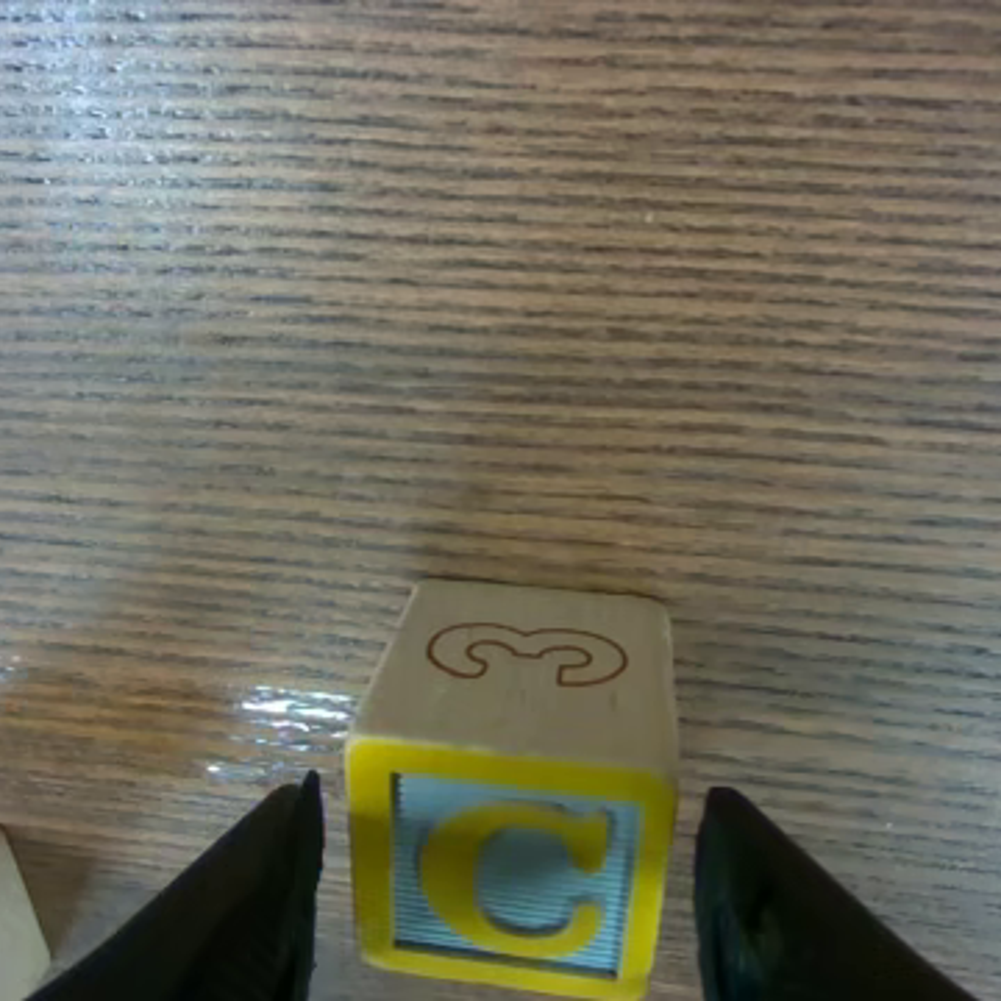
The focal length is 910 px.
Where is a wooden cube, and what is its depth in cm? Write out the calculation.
Location: (513, 735)
Opposite edges: (349, 773), (673, 803)
Apparent size = √((673 - 349)² + (803 - 773)²) = 325 px
Actual size ≈ 2.9 cm
Depth = focal length × actual size / apparent size = 910 × 2.9 / 325 = 8.1 cm
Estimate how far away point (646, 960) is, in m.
0.085
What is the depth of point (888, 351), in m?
0.091
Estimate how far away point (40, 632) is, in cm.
11.8
